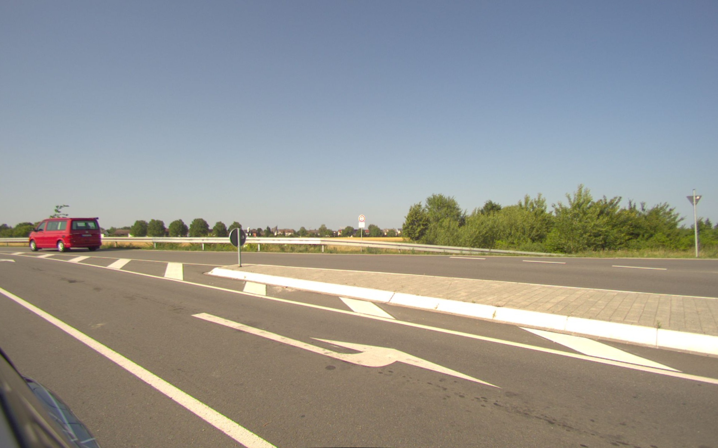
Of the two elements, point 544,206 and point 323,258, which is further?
point 544,206

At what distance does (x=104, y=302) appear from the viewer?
7388mm

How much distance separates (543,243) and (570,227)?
9.12 ft

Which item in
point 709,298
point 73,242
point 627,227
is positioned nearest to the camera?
point 709,298

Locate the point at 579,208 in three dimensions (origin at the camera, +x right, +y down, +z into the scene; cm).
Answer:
(1854, -115, 3053)

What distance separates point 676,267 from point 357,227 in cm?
2238

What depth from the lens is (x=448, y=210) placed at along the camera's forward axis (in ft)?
225

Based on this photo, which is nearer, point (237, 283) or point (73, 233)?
point (237, 283)

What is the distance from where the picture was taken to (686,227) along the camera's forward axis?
37.1 meters

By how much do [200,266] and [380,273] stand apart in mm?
7721

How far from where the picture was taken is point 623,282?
31.3 feet

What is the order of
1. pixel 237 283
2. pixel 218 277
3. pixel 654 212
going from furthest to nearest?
pixel 654 212, pixel 218 277, pixel 237 283

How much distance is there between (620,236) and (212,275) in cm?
3352

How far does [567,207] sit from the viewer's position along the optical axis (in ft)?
99.0

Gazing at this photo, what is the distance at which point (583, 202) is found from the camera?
101ft

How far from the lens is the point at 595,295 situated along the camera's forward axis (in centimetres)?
690

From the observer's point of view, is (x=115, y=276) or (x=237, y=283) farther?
(x=115, y=276)

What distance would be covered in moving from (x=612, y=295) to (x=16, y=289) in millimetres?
13178

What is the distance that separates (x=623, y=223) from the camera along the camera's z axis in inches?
1276

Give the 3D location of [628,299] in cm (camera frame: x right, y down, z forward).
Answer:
(472, 129, 640)

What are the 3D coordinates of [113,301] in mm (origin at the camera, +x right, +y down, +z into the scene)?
(-4798, 1546, 7476)

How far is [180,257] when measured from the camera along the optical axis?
18493 millimetres

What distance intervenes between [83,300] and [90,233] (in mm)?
16520
